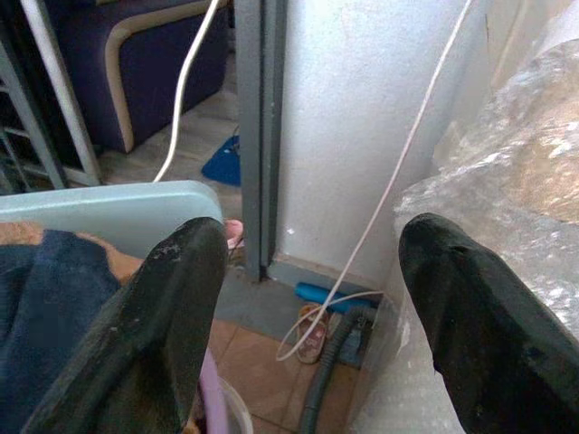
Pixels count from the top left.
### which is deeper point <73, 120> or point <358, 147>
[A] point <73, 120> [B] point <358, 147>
A

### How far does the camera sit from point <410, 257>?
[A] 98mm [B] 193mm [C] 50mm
A

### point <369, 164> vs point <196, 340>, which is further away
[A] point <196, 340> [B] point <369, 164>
B

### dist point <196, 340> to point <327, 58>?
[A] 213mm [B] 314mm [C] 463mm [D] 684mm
D

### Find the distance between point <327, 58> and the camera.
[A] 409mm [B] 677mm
B

